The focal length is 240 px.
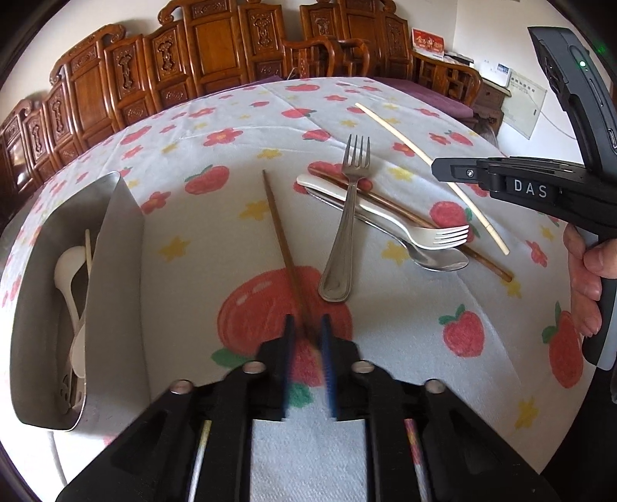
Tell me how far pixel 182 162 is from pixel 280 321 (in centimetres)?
23.9

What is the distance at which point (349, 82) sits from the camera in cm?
48.5

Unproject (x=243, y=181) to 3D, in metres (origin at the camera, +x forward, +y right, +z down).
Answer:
(0.213, -0.062, -0.078)

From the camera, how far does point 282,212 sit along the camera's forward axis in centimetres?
18.6

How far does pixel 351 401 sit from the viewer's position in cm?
6.7

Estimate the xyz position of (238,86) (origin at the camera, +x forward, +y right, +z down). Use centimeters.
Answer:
(89.8, -34.1, -86.8)

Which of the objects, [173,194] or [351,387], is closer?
[351,387]

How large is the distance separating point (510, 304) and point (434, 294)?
0.245ft

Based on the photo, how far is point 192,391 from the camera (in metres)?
0.063

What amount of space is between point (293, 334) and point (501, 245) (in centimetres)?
16.7

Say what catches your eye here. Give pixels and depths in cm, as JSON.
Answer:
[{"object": "metal spoon", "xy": [436, 263], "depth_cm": 15.2}, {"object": "steel tray", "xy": [112, 270], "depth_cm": 11.1}, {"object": "white fork", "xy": [421, 237], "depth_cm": 16.7}, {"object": "dark brown chopstick", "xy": [278, 232], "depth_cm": 17.4}, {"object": "metal fork", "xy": [347, 216], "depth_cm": 17.6}]

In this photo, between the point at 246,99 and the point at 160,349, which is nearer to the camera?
the point at 160,349

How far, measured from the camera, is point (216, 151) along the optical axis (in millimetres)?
254

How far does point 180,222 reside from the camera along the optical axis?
184 mm

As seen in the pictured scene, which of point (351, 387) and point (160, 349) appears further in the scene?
point (160, 349)

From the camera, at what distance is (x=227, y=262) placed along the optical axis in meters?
0.159

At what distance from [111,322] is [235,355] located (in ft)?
0.248

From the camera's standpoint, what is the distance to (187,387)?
0.210 feet
